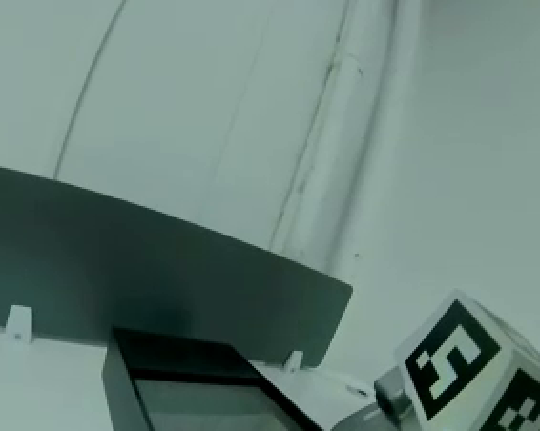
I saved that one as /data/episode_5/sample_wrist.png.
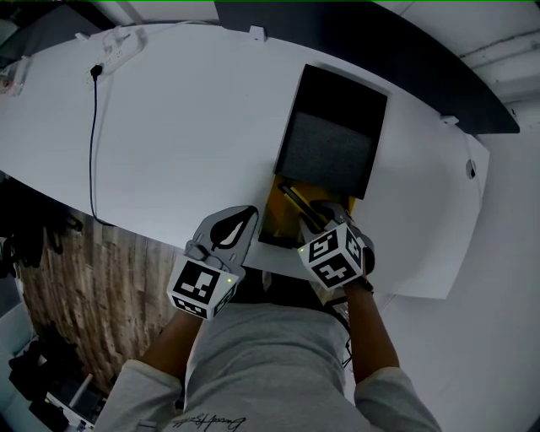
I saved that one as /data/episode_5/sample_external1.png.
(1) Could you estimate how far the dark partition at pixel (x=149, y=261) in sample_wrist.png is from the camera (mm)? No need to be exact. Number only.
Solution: 437
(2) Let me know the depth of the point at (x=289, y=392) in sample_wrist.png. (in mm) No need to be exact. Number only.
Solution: 518
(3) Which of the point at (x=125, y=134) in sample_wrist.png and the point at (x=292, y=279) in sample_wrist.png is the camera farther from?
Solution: point at (x=292, y=279) in sample_wrist.png
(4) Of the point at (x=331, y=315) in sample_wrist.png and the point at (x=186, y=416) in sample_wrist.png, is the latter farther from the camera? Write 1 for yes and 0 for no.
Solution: 0
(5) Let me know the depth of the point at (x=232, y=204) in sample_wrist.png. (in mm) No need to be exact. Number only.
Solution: 670
